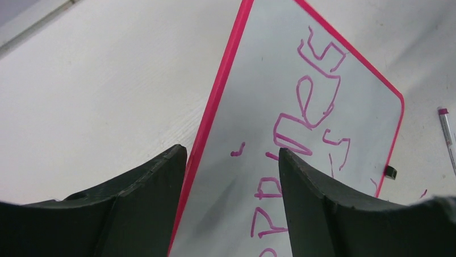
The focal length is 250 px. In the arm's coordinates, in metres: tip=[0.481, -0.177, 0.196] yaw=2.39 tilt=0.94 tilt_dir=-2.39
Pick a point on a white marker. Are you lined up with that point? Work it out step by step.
White marker: pixel (450, 139)
Going straight down, the gripper lands at: (229, 150)
Gap right in the image: about 0.327 m
Gap up in the image: about 0.007 m
Image right, in the arm's axes = (cos(yaw), sin(yaw)) = (cos(2.39), sin(2.39)) = (-0.731, 0.683)
Image up, in the arm's axes = (-sin(yaw), cos(yaw)) = (-0.683, -0.731)
Move = gap right * image right + gap up * image up = 0.327 * (-0.731, 0.683) + 0.007 * (-0.683, -0.731) = (-0.244, 0.218) m
New position = tip + move = (0.481, -0.177) + (-0.244, 0.218) = (0.237, 0.041) m
Distance to move = sqrt((-0.244)^2 + 0.218^2) = 0.327 m
Lined up (within 0.02 m)? 0.327 >= 0.02, so no
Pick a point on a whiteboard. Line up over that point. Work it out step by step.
Whiteboard: pixel (301, 98)
Going straight down, the gripper lands at: (229, 150)
Gap right in the image: about 0.060 m
Gap up in the image: about 0.041 m
Image right, in the arm's axes = (cos(yaw), sin(yaw)) = (cos(2.39), sin(2.39)) = (-0.731, 0.683)
Image up, in the arm's axes = (-sin(yaw), cos(yaw)) = (-0.683, -0.731)
Move = gap right * image right + gap up * image up = 0.060 * (-0.731, 0.683) + 0.041 * (-0.683, -0.731) = (-0.072, 0.011) m
New position = tip + move = (0.481, -0.177) + (-0.072, 0.011) = (0.409, -0.166) m
Distance to move = sqrt((-0.072)^2 + 0.011^2) = 0.073 m
Lined up to begin with (within 0.02 m)? 0.073 >= 0.02, so no
